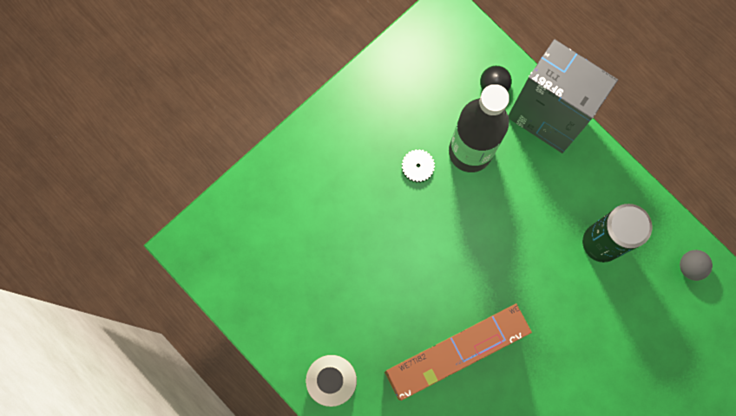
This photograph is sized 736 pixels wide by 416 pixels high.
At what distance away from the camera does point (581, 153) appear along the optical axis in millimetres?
1244

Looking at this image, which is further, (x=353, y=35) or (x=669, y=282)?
(x=353, y=35)

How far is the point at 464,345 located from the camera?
1.104 metres

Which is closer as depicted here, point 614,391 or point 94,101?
point 614,391

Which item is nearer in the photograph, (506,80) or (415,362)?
(415,362)

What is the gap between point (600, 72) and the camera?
1092mm

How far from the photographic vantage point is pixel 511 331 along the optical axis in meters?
1.107

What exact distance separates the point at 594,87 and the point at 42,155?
3.940 feet

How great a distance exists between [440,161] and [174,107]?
0.818 metres

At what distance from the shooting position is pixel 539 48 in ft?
6.272

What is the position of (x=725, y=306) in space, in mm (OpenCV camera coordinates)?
(464, 128, 1206)

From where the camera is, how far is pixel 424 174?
1.224 m

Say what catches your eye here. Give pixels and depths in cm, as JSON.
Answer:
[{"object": "bottle", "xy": [480, 130], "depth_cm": 107.9}, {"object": "box", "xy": [457, 352], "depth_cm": 110.2}]

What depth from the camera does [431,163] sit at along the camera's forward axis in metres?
1.227

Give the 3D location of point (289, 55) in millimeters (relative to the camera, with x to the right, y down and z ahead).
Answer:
(-161, -315, 1905)

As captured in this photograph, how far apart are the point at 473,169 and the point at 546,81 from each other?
7.02 inches

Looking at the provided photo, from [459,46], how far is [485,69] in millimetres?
61

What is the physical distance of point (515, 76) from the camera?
126.5 centimetres
